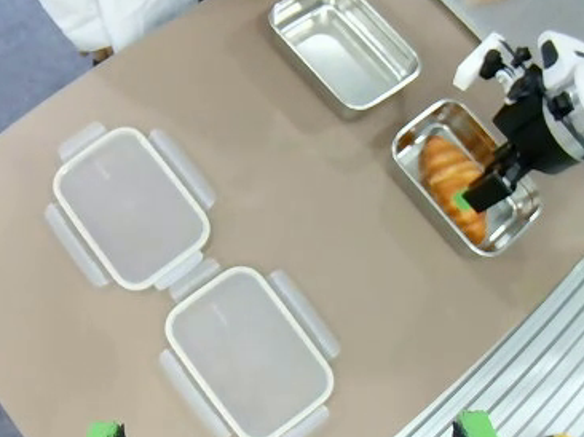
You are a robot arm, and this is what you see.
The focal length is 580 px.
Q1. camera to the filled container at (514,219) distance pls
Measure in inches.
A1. 27.8 in

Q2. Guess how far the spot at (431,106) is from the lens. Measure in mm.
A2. 698 mm

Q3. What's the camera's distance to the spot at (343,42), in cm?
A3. 76.8 cm

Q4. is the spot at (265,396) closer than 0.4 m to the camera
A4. no

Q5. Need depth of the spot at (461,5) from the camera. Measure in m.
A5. 0.818 m

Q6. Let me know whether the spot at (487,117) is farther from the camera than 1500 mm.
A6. no

